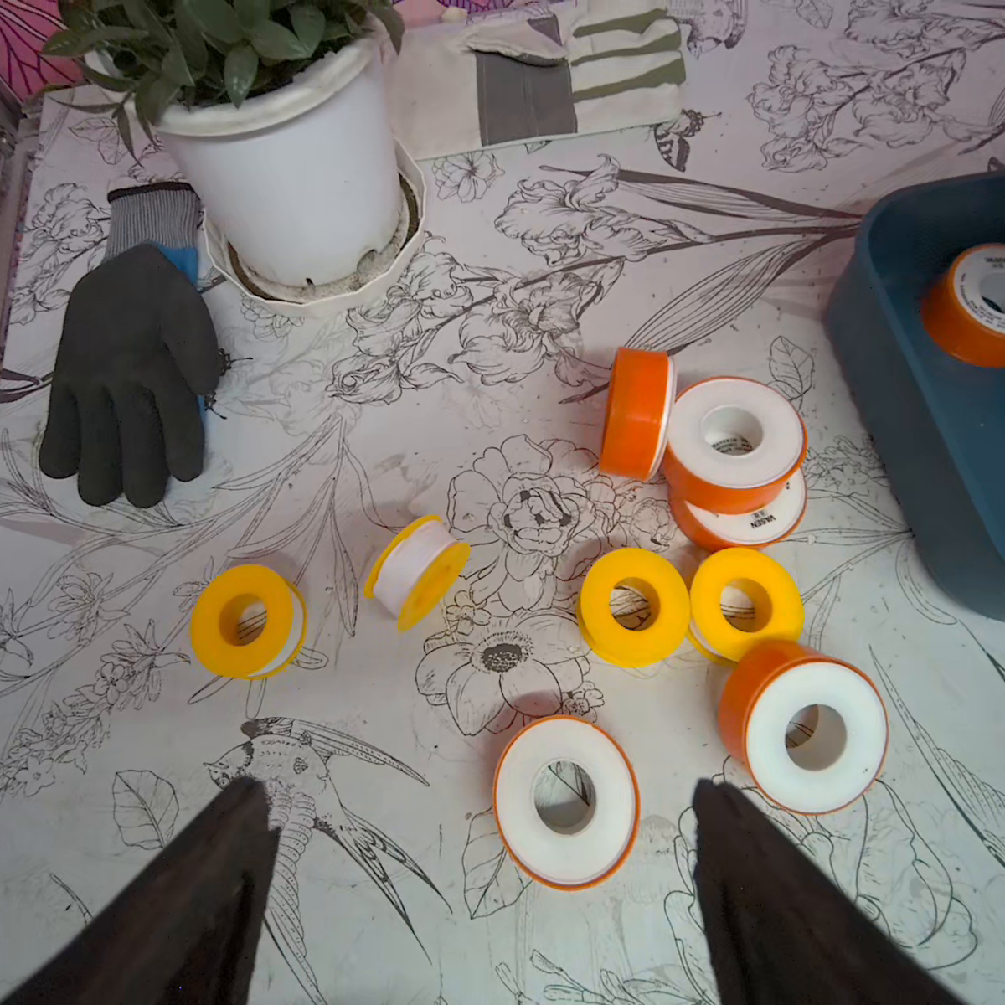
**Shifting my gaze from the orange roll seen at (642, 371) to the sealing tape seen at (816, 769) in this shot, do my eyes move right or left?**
right

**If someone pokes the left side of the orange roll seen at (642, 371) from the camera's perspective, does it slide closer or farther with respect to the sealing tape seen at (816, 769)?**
closer

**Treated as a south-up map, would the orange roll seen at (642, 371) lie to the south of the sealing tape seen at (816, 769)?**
yes

